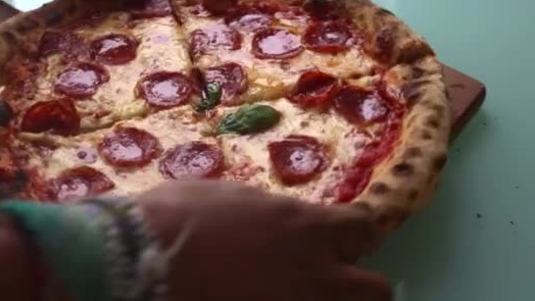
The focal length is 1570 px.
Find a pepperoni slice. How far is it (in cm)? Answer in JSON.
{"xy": [193, 161], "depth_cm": 91.8}
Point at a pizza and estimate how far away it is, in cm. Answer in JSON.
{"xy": [198, 94], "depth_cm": 97.6}
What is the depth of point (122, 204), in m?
0.677
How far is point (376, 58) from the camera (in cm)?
98.1
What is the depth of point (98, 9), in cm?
103.9
